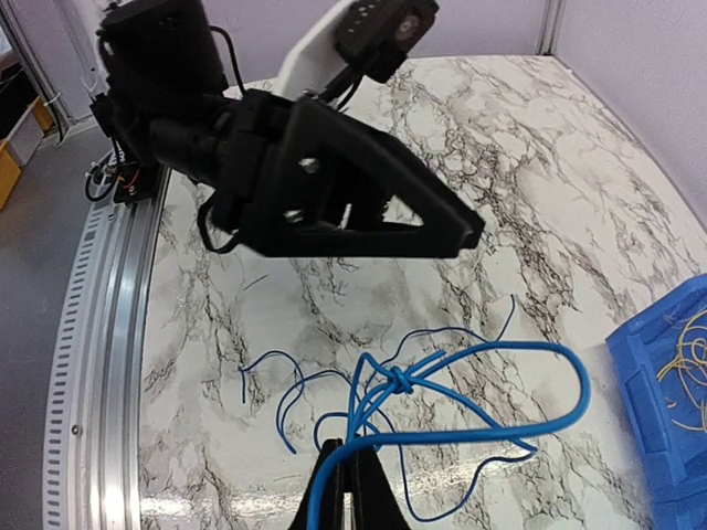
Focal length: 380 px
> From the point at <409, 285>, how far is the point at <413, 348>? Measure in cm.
Roughly 6.3 centimeters.
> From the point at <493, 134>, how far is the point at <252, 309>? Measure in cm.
Roughly 38.2 centimeters.
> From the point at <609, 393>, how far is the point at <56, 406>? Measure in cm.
Roughly 54.1 centimeters.
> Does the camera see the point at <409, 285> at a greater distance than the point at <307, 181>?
Yes.
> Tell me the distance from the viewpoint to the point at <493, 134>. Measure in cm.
Roughly 47.2 centimeters.
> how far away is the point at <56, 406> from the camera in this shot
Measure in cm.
Roughly 30.1 centimeters.
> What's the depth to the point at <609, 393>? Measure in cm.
Roughly 27.2 centimeters.
